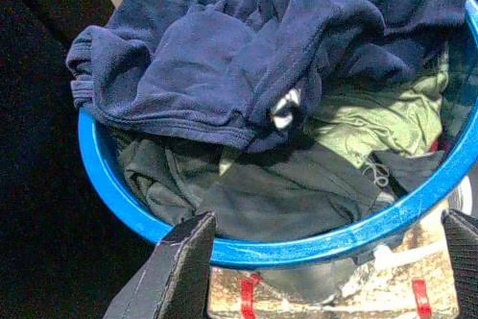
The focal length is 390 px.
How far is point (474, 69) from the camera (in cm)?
28.1
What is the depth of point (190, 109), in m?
0.27
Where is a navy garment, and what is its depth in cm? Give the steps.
Pixel: (190, 63)
Opposite edges: (71, 49), (438, 49)
Span in the image = 438 − 71 = 367 px
Physical span ≈ 28.7 cm
Depth = focal length × physical span / span in the image = 390 × 28.7 / 367 = 30.5 cm
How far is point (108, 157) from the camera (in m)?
0.28
